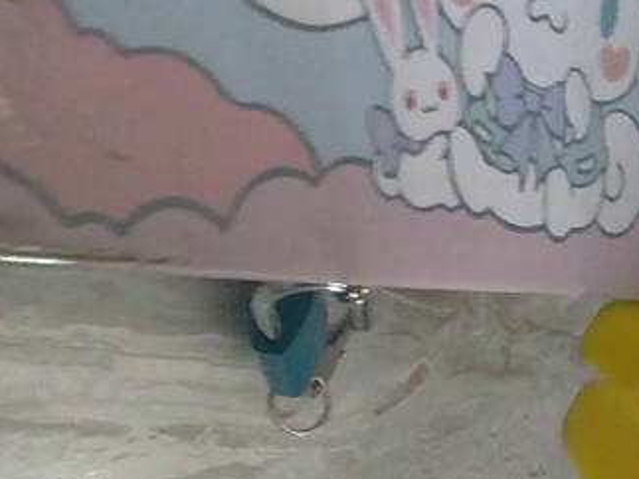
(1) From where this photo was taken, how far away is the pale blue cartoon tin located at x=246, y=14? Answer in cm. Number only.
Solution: 7.8
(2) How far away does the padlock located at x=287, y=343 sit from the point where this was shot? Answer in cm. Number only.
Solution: 16.2
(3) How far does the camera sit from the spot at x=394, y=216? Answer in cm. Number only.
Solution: 9.5
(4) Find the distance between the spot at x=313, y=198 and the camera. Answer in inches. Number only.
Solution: 3.4
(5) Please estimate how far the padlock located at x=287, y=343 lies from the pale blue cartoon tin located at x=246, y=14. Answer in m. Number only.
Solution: 0.095
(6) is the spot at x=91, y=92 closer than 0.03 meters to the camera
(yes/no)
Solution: no
